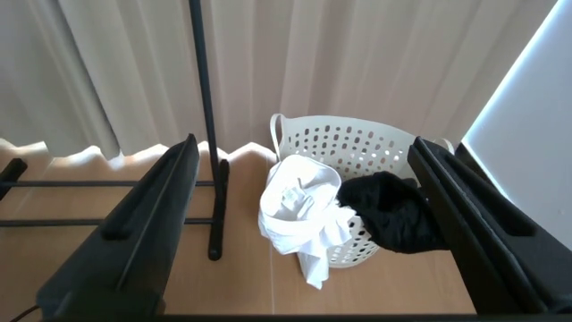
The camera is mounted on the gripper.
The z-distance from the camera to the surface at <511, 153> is 101 centimeters.
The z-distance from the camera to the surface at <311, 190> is 66 centimeters.
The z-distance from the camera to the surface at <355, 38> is 89 centimeters.
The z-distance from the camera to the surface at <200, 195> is 104 centimeters.
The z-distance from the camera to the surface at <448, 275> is 91 centimeters.
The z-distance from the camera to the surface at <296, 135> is 89 centimeters.
